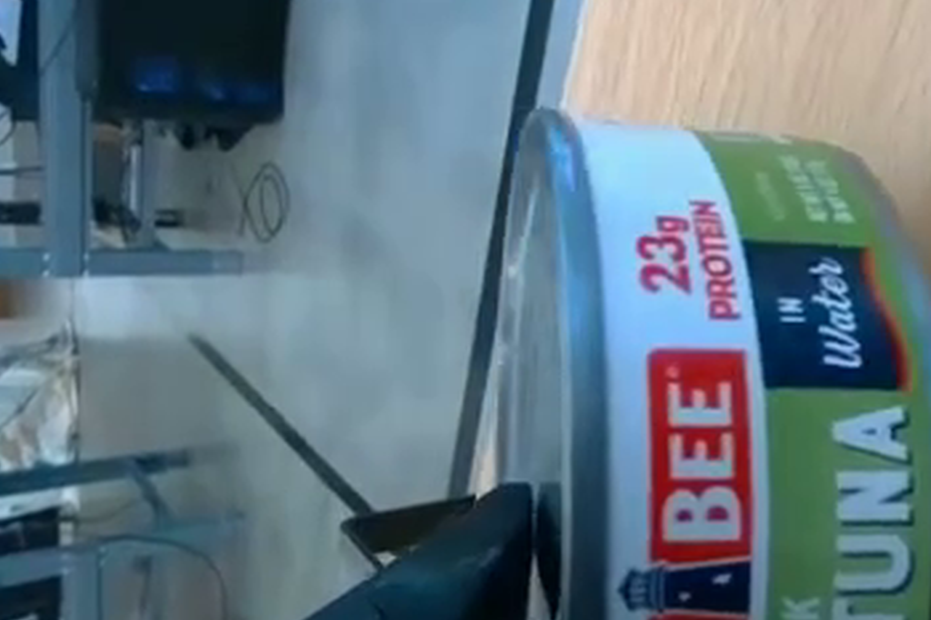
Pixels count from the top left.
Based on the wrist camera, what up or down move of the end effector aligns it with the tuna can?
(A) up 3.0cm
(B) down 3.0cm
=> A
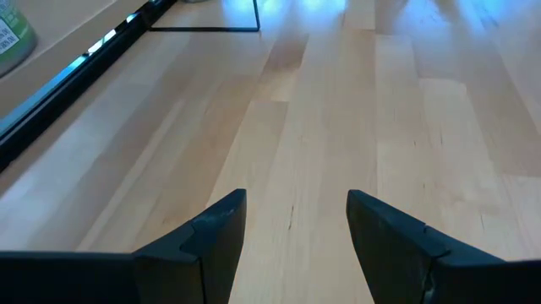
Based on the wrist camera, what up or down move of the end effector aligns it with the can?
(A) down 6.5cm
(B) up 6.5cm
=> B
